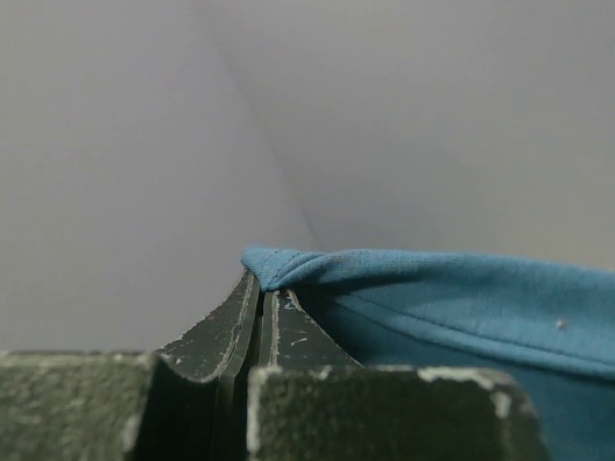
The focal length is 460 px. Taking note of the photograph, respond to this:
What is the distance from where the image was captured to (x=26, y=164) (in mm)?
353

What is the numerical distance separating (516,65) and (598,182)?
0.222 metres

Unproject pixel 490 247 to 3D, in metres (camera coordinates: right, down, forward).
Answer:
(0.311, 0.029, 0.788)

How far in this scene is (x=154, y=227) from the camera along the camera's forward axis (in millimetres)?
471

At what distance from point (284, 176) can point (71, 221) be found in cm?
43.2

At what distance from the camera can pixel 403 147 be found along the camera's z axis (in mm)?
696

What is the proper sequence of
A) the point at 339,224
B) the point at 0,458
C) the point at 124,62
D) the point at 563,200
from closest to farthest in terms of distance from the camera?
the point at 0,458 → the point at 124,62 → the point at 563,200 → the point at 339,224

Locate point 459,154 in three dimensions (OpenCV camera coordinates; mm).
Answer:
(225, -113, 684)

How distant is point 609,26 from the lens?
0.532m

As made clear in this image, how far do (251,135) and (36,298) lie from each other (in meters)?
0.411

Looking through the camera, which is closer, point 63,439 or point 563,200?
point 63,439

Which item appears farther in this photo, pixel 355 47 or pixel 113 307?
pixel 355 47

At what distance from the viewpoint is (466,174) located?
27.65 inches

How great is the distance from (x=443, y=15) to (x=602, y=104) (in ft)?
0.775

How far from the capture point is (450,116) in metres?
0.647

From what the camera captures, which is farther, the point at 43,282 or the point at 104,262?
the point at 104,262

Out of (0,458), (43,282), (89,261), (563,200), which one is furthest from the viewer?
(563,200)

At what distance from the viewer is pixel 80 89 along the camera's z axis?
0.411 meters

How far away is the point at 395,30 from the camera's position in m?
0.583

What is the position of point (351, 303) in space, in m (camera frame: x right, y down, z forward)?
(0.014, 0.024, 0.151)

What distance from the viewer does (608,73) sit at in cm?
56.7

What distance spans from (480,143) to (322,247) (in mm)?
346

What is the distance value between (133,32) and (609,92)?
1.896ft
